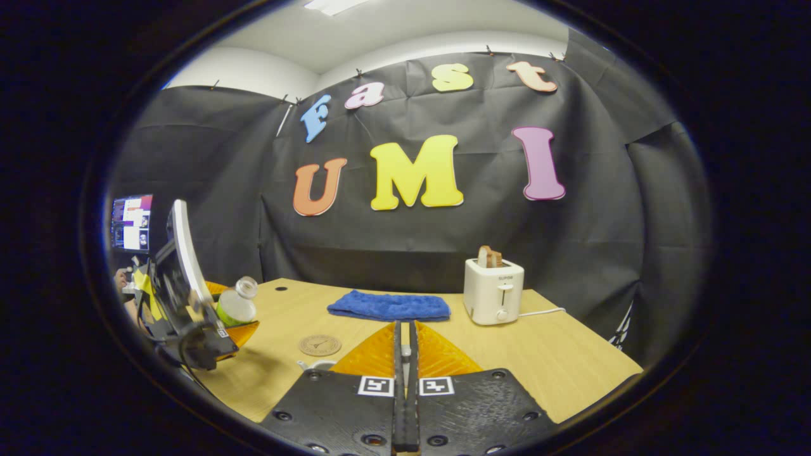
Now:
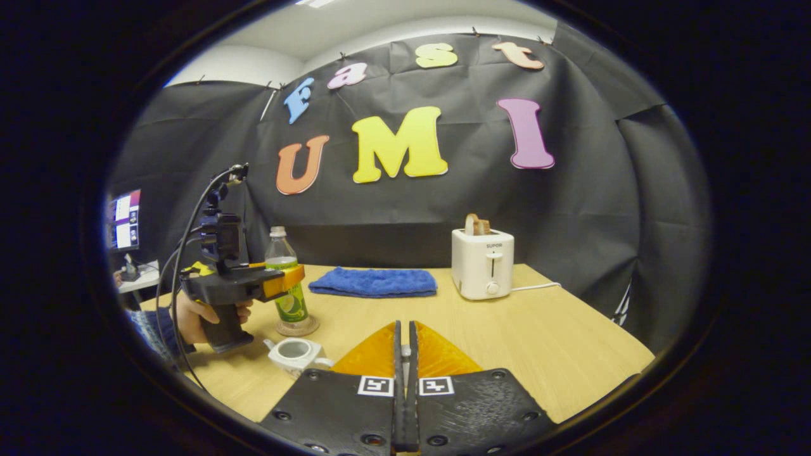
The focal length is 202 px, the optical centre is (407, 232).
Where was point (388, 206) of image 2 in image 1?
[405, 234]
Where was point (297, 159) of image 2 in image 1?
[315, 181]
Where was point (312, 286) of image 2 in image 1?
[330, 308]
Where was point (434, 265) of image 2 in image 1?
[447, 291]
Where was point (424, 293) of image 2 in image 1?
[438, 318]
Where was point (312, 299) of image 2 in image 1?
[331, 321]
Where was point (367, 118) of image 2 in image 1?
[385, 144]
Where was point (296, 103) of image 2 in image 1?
[313, 121]
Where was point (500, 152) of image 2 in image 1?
[514, 184]
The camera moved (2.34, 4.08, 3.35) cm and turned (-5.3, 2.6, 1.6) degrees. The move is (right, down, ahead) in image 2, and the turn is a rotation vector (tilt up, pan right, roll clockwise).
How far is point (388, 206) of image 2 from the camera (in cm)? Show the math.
Same point in image 1: (405, 234)
Lens distortion: small
Corrected for the turn = (405, 234) rotated by (5.3, -2.6, -1.6) degrees = (396, 215)
Parallax in y = 215 - 206 = 9 px, too small to triangulate
Depth by eye ≈ 68.3 cm
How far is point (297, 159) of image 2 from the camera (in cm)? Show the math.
Same point in image 1: (315, 181)
Lens distortion: too large to triangulate
Depth by eye ≈ 79.7 cm
